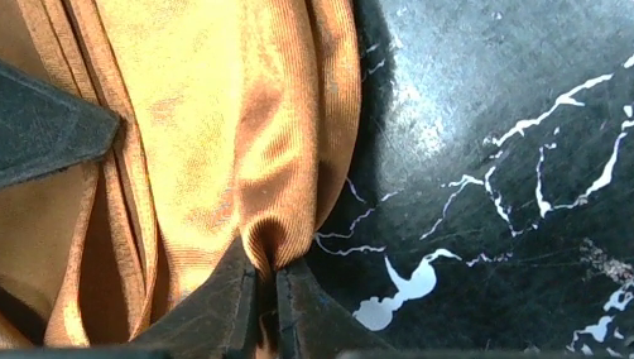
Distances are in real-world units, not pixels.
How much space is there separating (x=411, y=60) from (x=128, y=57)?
0.083 meters

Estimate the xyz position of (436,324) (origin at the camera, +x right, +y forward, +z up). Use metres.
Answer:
(0.029, 0.138, -0.036)

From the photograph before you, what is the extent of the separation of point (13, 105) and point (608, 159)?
0.480 ft

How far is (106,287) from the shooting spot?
6.54 inches

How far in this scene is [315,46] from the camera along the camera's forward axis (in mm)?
134

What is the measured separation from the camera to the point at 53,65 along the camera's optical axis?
0.544 ft

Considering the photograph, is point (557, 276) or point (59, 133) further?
point (59, 133)

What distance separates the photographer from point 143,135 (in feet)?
0.523

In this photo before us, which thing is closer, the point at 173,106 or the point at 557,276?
the point at 557,276

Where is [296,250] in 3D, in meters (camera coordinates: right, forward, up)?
(-0.005, 0.129, -0.017)

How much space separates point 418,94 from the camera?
13.2cm

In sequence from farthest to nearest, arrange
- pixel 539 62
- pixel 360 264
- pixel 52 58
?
pixel 52 58 → pixel 360 264 → pixel 539 62

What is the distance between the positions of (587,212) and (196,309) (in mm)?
85

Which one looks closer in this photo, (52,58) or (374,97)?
(374,97)

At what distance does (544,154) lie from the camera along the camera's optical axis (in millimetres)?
123

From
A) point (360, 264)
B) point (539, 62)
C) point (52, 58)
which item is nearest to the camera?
point (539, 62)

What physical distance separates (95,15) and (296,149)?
82mm

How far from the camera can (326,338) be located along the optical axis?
0.268 feet

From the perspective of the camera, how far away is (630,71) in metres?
0.115

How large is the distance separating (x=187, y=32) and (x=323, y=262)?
0.241 ft

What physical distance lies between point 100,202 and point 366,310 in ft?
0.287

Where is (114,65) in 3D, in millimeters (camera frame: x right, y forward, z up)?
(-61, 161, 35)

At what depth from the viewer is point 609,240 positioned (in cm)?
12.0
